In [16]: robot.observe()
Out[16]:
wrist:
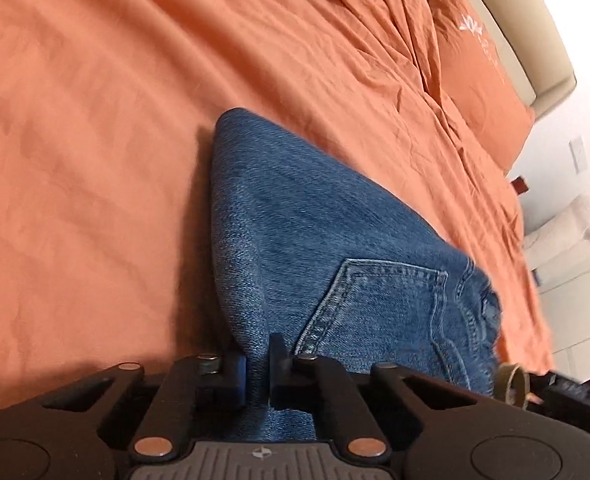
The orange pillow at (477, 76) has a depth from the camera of eighty-nine centimetres.
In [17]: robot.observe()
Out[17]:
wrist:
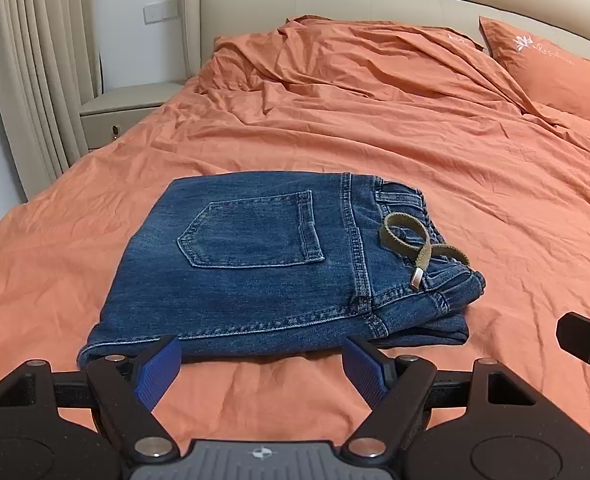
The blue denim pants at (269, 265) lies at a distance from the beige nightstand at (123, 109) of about one hundred nineteen centimetres.
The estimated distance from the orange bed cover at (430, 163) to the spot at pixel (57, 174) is one hundred twenty-four centimetres.
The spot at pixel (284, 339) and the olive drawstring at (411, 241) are fifteen centimetres apart.
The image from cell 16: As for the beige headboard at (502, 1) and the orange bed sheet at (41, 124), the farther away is the beige headboard.
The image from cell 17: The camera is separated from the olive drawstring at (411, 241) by thirty-three centimetres.
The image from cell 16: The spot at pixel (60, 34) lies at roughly fourteen centimetres from the camera.
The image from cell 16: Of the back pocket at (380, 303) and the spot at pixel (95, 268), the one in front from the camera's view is the spot at pixel (95, 268).
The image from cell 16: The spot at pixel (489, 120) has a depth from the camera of ninety-eight centimetres.
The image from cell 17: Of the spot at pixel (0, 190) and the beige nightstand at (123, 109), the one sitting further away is the beige nightstand at (123, 109).
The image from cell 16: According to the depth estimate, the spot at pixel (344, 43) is forty-seven centimetres from the camera.
